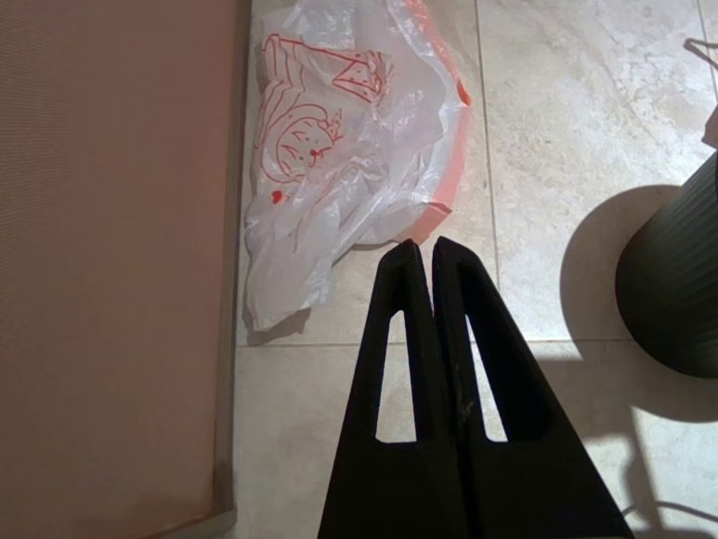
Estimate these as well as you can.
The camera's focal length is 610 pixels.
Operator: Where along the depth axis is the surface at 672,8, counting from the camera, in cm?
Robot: Approximately 81 cm
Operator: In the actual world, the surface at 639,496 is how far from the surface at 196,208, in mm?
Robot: Approximately 539 mm
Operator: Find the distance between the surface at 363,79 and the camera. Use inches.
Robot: Approximately 26 in
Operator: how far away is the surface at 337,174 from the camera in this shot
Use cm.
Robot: Approximately 63 cm
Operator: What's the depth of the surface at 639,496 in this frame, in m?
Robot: Approximately 0.63 m
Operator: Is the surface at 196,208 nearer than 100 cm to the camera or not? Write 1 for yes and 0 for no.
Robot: 1
